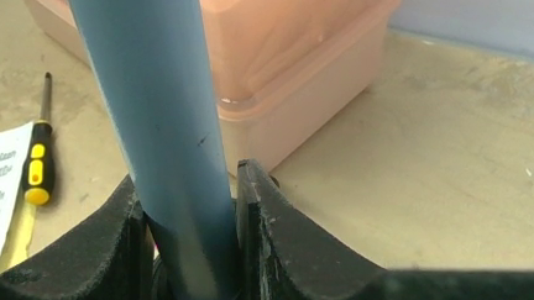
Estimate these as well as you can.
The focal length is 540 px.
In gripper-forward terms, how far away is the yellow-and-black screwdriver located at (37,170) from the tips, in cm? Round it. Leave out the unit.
19
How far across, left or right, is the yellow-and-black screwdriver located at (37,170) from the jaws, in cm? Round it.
left 15
